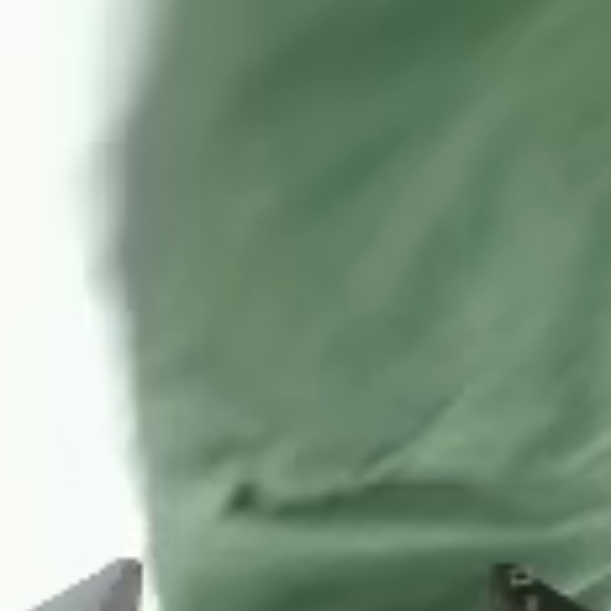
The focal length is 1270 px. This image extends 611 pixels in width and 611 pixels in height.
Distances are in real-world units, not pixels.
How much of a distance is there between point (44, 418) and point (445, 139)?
0.282 ft

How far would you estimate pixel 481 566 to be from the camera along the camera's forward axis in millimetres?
309

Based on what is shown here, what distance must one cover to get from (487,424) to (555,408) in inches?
0.82

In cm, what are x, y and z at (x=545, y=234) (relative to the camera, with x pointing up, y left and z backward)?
(1.4, -4.9, -25.9)

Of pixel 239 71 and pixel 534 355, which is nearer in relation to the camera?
pixel 239 71

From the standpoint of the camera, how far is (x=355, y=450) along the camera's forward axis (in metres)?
0.262

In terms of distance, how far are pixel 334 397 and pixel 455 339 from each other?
0.030 metres

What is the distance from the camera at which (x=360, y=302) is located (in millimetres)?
240

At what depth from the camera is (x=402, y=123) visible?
222mm

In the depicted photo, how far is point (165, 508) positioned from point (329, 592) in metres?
0.062

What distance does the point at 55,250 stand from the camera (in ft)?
0.645

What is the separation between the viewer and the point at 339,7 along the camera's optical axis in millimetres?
203

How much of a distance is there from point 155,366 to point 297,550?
0.070 m

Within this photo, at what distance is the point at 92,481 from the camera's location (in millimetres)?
226

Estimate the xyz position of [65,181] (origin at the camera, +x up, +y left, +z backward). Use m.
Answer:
(0.018, 0.036, -0.192)

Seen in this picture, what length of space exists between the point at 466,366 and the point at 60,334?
3.82 inches

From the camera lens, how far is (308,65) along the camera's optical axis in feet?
0.673

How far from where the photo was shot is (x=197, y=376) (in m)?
0.226

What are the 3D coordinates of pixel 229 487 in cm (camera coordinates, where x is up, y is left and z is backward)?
(-3.6, 1.5, -24.7)
